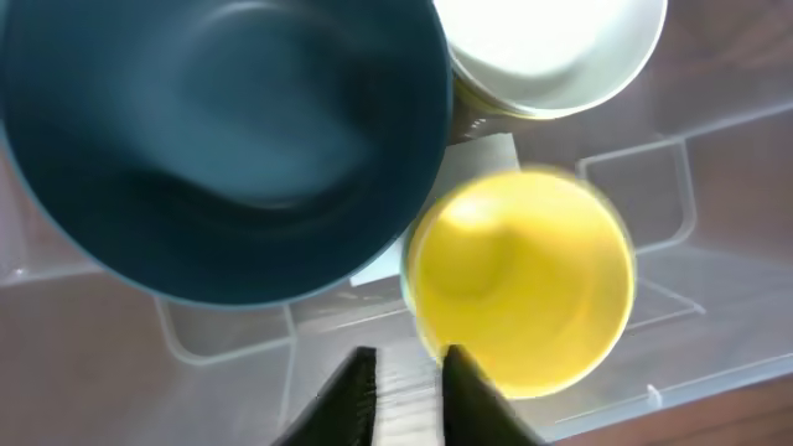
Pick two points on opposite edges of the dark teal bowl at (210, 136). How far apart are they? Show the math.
Physical size ≈ 15.8 cm
Opposite edges: (11, 153), (442, 153)
Size in the image = 442 - 11 = 431 px
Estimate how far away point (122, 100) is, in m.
0.187
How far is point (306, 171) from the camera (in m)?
0.219
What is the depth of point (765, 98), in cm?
28.0
